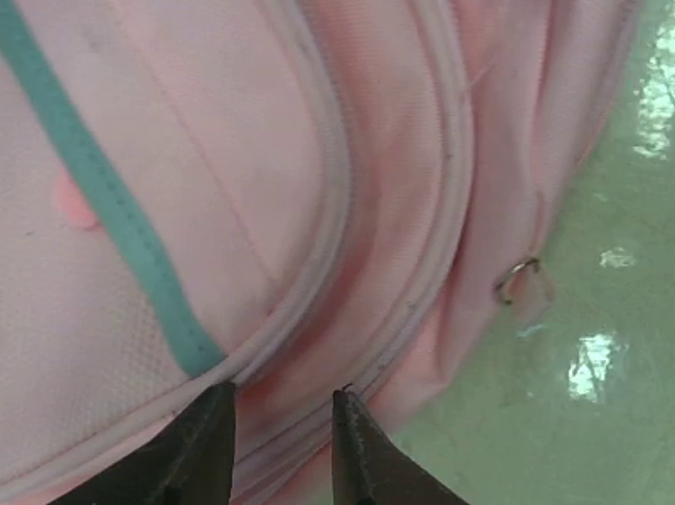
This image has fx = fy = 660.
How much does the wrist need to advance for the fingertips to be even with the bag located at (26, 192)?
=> Approx. 45 millimetres.
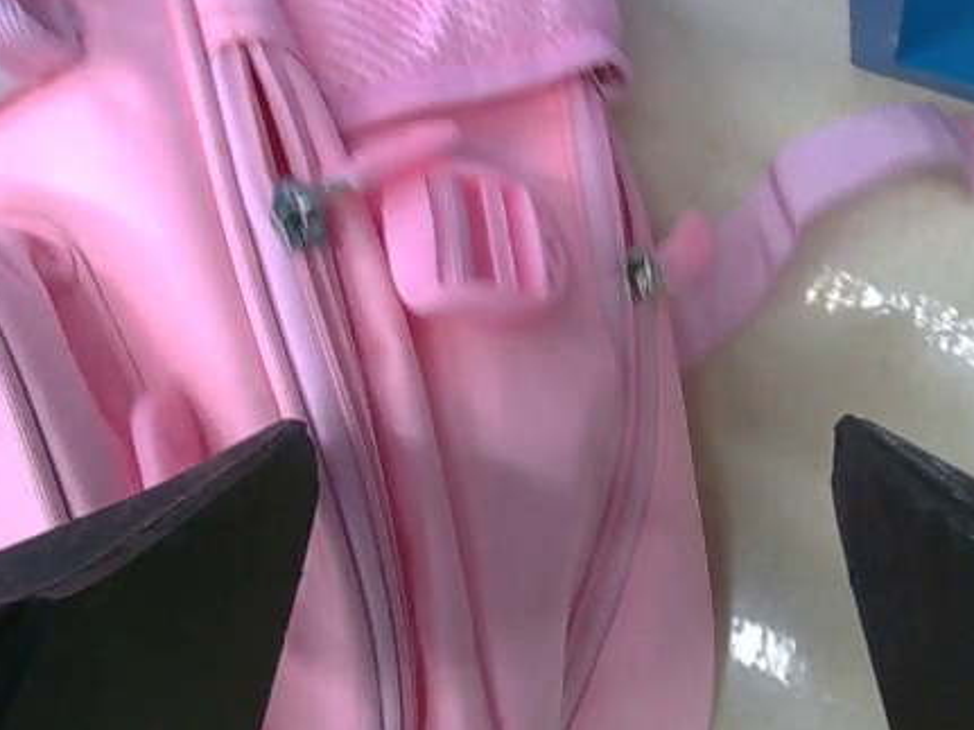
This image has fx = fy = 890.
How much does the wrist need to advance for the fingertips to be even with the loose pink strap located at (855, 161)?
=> Approx. 103 millimetres.
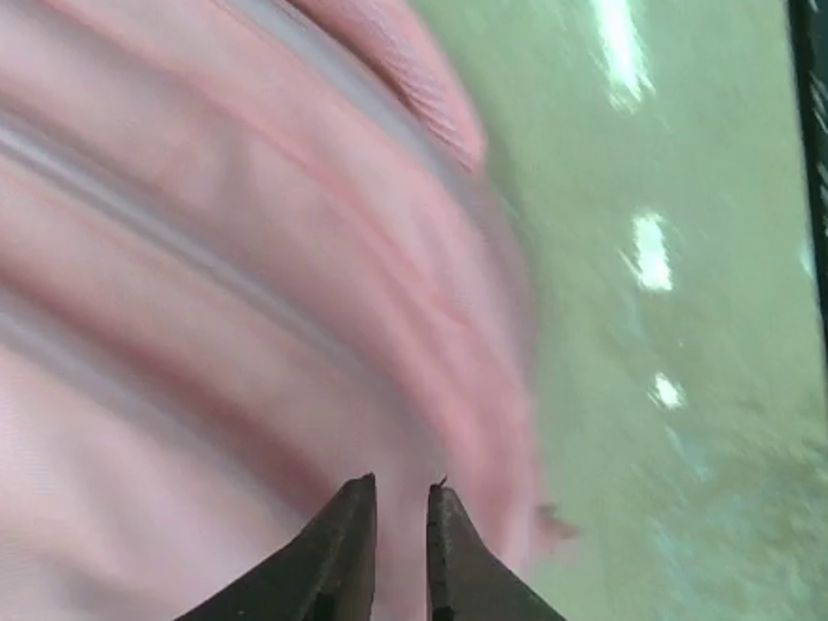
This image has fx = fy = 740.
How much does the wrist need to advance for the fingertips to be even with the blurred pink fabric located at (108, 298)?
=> Approx. 104 millimetres.
